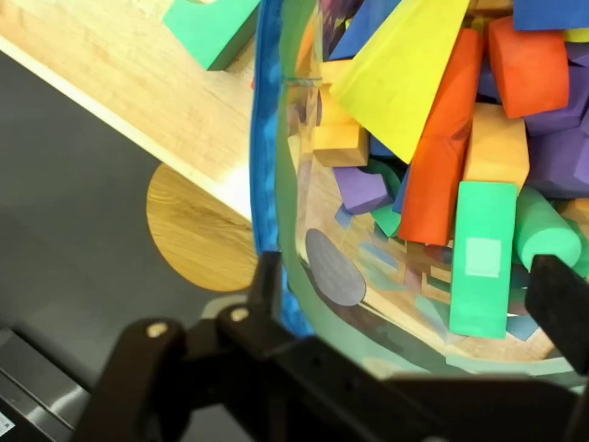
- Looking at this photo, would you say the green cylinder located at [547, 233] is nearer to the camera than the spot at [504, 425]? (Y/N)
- N
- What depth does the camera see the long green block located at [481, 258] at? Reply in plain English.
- The picture puts the long green block located at [481, 258] at a depth of 295 millimetres.
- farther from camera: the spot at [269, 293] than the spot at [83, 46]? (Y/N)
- N
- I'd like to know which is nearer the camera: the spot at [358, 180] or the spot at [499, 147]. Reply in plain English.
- Depth-wise, of the spot at [358, 180] and the spot at [499, 147], the nearer is the spot at [499, 147].
